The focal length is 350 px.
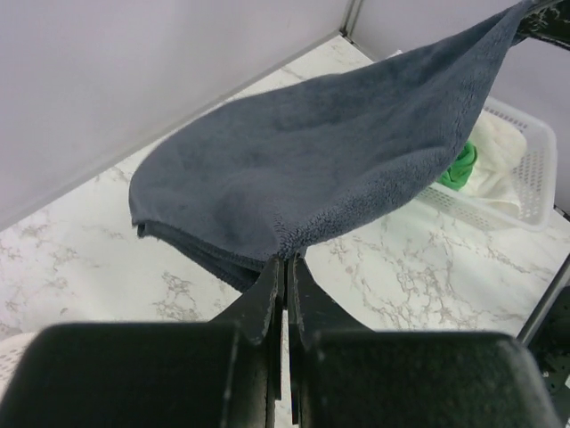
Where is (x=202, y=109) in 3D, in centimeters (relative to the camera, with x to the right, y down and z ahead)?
(-17.9, -21.6, 71.1)

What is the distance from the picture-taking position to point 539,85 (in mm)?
669

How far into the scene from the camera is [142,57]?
534 millimetres

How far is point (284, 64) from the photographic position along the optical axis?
798 mm

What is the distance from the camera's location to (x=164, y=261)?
565 millimetres

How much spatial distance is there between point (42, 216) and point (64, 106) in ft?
0.631

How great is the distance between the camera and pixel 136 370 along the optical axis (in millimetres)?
31

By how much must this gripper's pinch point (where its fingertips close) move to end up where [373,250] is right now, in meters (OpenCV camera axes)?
(0.152, 0.044, 0.479)

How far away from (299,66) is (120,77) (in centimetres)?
41.1

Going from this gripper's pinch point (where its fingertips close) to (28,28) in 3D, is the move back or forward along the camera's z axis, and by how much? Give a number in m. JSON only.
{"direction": "forward", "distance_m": 0.247}

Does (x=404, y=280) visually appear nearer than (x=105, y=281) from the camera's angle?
No

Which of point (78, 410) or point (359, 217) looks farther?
point (359, 217)

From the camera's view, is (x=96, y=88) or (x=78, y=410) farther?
(x=96, y=88)

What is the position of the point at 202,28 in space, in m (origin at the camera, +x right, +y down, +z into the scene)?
(-0.146, -0.311, 0.576)

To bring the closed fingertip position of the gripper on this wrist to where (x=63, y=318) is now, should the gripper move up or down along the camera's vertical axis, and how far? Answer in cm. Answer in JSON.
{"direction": "down", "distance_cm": 13.4}

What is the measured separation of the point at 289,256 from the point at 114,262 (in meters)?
0.504

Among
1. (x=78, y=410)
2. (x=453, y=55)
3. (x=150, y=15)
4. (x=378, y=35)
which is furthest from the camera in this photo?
(x=378, y=35)

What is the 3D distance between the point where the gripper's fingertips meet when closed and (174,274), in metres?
0.456

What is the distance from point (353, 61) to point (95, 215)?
0.650 metres

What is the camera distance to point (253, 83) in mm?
759

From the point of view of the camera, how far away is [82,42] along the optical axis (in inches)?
17.75

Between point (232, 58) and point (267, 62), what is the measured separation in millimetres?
117

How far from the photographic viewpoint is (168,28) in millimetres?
530

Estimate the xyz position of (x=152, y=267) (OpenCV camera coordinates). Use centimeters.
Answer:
(-22.0, 8.5, 55.8)

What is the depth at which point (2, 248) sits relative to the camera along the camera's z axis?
1.762 feet

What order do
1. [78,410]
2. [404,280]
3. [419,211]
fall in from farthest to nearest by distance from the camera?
[419,211], [404,280], [78,410]

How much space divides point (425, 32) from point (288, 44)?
0.307 metres
